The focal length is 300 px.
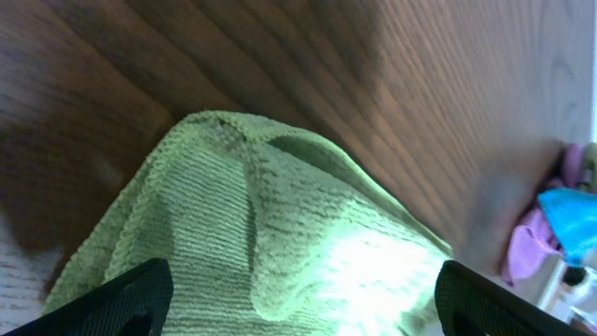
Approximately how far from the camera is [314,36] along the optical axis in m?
0.128

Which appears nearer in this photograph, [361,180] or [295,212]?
[295,212]

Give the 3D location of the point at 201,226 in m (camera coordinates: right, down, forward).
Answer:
(-0.036, 0.021, 0.110)

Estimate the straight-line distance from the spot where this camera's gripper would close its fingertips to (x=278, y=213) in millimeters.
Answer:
21

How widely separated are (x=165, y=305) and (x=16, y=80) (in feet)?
0.246

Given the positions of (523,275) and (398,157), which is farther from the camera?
(523,275)

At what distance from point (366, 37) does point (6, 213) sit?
5.91 inches

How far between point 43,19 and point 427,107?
193 mm

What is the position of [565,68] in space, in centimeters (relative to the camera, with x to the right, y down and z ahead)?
(31.7, -12.0, 35.9)

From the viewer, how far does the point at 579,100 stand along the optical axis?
0.453 meters

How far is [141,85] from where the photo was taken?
94 mm

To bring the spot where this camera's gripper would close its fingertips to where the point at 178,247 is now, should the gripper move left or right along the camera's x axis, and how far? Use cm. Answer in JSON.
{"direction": "left", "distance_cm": 4.2}

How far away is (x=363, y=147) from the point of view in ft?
0.561

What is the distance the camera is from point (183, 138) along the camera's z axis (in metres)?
0.098

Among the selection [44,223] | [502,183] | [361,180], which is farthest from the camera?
[502,183]

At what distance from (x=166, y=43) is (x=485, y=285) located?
113mm

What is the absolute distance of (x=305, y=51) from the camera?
12.7 cm

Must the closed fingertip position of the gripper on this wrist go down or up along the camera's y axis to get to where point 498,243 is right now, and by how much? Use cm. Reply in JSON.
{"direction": "down", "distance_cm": 7.1}

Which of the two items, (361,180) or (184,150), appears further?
(361,180)

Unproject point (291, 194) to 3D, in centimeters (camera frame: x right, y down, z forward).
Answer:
(-0.3, 0.9, 10.3)

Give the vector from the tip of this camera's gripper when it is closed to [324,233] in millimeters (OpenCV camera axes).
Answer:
(10, -8, 25)

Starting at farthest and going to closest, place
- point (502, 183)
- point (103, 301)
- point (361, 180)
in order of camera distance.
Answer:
point (502, 183), point (361, 180), point (103, 301)

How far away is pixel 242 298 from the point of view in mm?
132

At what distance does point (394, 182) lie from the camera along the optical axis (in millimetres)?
203

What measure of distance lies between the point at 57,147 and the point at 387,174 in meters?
0.167

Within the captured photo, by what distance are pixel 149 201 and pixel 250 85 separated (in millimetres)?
55

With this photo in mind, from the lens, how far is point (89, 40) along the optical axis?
8.3 cm
